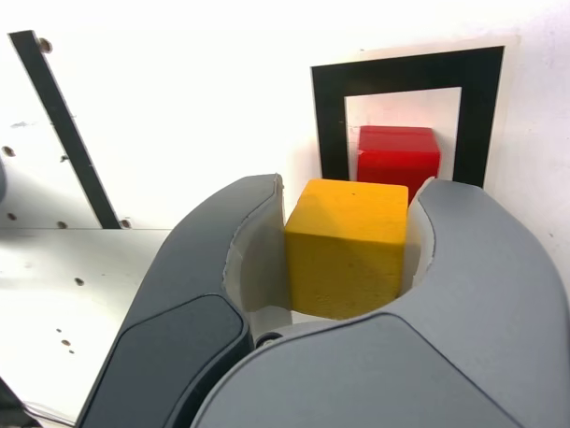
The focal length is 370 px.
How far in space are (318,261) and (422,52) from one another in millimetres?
135

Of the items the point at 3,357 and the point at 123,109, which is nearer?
the point at 123,109

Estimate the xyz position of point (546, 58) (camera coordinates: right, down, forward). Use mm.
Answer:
(128, -76, 178)

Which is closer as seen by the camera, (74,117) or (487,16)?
(487,16)

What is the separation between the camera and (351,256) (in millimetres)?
114

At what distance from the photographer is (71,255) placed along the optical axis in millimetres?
331

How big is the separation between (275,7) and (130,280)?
26.0 centimetres

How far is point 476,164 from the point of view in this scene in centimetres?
21.2

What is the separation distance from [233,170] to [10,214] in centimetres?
22.1

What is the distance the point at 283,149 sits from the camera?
232 mm

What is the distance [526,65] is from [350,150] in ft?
0.32

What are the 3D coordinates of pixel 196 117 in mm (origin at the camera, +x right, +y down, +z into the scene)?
(-56, -62, 232)

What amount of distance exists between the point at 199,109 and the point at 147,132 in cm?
4.4

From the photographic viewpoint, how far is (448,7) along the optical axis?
0.573ft

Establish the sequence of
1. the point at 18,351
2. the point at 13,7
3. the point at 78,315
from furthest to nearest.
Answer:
the point at 18,351, the point at 78,315, the point at 13,7

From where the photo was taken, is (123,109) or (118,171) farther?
(118,171)

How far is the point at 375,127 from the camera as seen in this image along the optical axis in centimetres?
21.0

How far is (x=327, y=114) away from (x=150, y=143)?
123 millimetres

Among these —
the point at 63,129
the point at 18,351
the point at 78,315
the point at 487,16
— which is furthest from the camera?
the point at 18,351

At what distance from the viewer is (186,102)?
0.23 metres

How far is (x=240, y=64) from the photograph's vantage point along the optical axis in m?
0.21

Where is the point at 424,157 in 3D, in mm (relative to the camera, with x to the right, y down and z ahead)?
(68, -28, 178)

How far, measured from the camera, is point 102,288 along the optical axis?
34.7 cm
